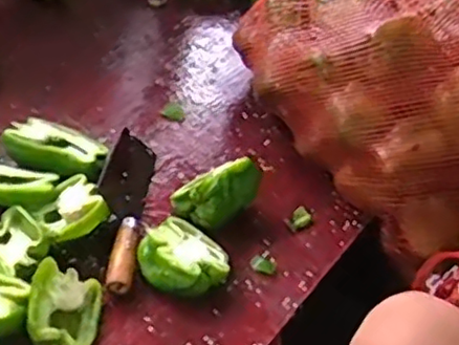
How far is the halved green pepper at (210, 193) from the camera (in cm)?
79.0
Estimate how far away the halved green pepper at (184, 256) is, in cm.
73.0
